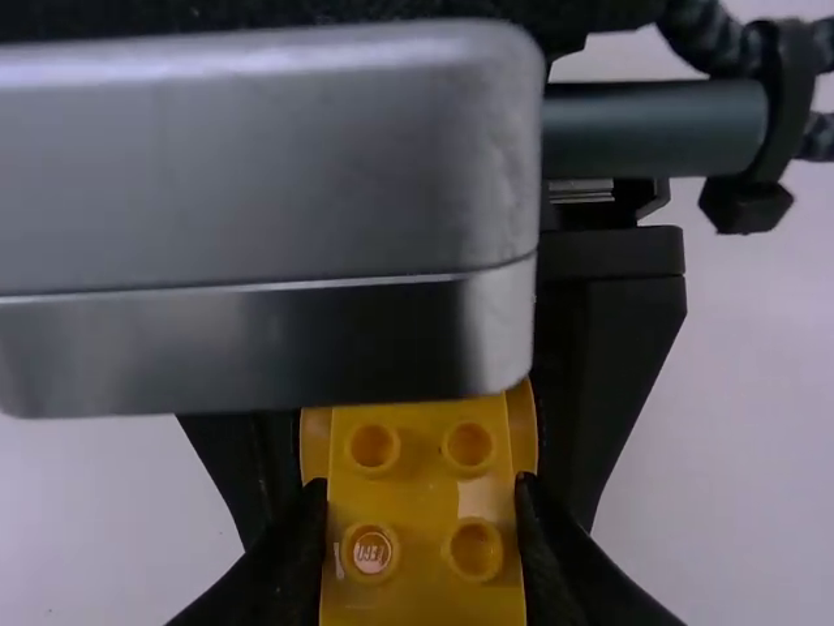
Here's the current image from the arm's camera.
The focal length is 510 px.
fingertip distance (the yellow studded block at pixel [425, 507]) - 0.4 in
